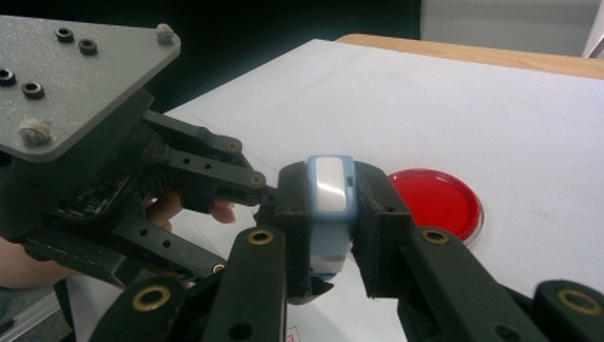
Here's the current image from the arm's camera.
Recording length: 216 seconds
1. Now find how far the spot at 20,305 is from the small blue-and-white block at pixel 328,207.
153.8 centimeters
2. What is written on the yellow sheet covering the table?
The sheet covering the table is white, not yellow, and no readable writing can be seen on it.
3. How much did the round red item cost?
Can't tell from the photo.
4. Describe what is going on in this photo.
A dark gripper holds a small light blue and white object between its jaws above a white-covered table. A round red item lies on the table just behind it. On the left is another dark mechanical gripper with a grey metal plate, and part of a person's hand shows behind it.
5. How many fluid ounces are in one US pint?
There are 16 US fluid ounces in one US pint.
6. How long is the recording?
The recording is 216 seconds long.
